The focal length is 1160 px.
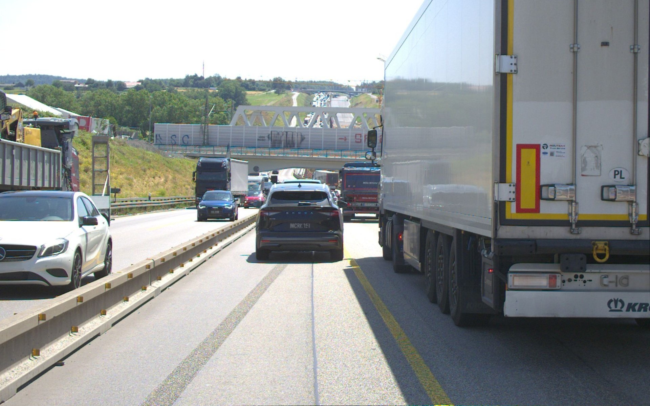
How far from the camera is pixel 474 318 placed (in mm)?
12008

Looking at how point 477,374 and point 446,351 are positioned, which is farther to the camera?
point 446,351

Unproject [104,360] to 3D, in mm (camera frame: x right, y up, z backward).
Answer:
(-1877, -1379, -9984)

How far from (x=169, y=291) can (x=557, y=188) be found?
8.22m

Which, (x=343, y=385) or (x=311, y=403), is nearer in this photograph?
(x=311, y=403)

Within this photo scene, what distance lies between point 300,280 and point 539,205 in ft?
32.0

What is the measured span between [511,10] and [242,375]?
360cm

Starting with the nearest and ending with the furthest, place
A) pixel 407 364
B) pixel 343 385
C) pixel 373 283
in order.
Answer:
pixel 343 385 < pixel 407 364 < pixel 373 283

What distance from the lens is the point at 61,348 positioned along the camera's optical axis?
969cm

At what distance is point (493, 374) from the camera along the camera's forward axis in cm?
941

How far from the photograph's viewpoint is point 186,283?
17.8 meters

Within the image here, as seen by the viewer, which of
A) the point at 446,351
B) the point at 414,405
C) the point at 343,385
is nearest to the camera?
the point at 414,405

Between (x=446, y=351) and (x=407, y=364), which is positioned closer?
(x=407, y=364)

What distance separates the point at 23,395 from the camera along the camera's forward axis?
26.7 ft

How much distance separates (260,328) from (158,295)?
306cm

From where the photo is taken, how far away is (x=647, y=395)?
342 inches

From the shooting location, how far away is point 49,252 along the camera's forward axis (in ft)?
52.7

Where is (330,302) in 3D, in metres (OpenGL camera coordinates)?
(0.11, -1.35, -15.21)

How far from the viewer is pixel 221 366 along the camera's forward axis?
975 centimetres

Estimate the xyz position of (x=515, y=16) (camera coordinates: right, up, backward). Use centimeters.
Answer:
(150, 141, -903)

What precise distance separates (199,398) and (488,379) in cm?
242

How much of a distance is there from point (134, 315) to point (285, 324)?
1801 millimetres

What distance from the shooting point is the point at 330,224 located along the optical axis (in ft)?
75.2
